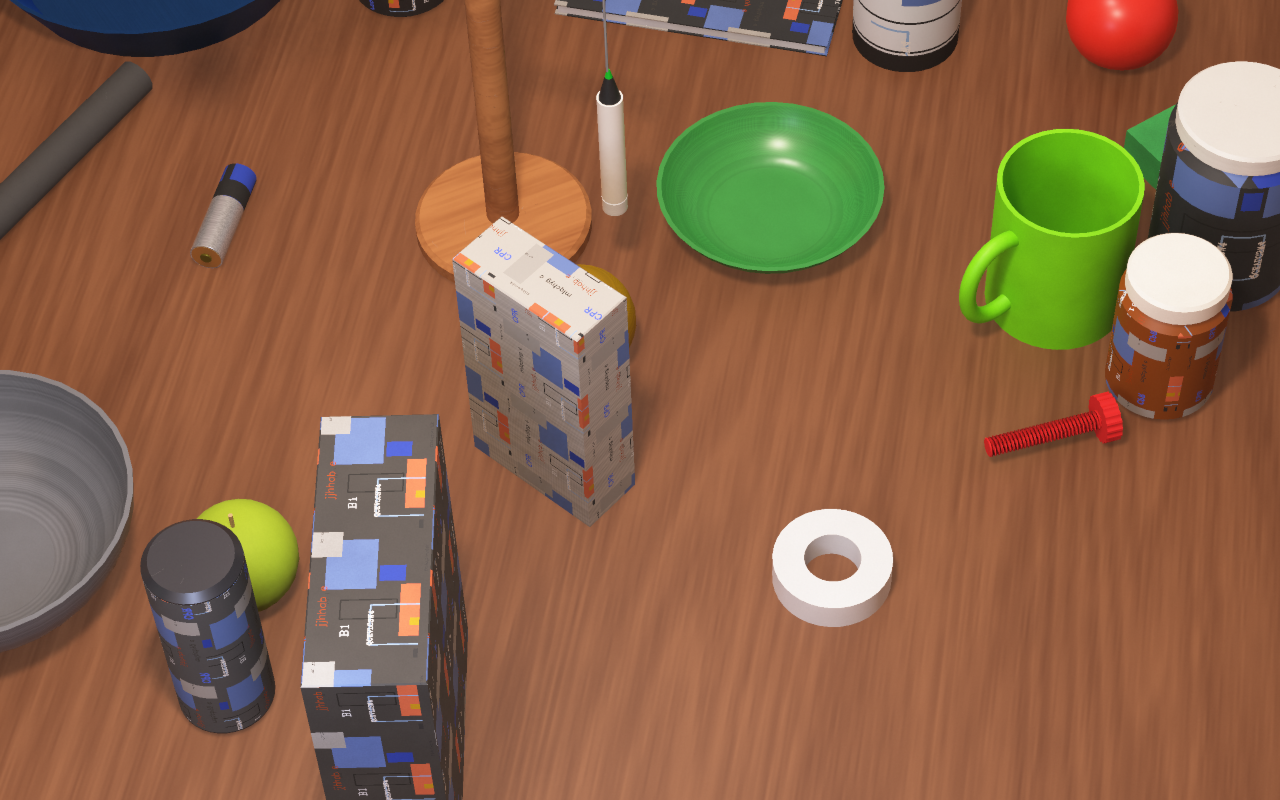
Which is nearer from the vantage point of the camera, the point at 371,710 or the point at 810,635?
the point at 371,710

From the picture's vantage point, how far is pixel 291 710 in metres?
1.529

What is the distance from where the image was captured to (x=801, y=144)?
5.772 ft

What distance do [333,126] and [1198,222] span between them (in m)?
0.554

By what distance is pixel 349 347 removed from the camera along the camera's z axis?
1.684 metres

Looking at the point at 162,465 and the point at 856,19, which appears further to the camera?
the point at 856,19

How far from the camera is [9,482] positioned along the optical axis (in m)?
1.617

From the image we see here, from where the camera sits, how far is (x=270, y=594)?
5.048ft

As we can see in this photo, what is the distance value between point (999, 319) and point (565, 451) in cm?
29.4

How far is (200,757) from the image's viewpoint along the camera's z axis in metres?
1.512

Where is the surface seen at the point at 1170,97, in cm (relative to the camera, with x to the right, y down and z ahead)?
(34.0, -19.4, 179.4)

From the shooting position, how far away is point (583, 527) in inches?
62.94

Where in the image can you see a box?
(385,614)

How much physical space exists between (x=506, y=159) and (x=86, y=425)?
29.6 centimetres

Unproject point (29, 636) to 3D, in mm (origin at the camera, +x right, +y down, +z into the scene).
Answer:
(-329, 127, 1506)

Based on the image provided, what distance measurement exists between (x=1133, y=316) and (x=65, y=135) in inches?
26.67

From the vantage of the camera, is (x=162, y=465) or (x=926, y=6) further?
(x=926, y=6)

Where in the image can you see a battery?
[223, 216]

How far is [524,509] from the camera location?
1.607 meters
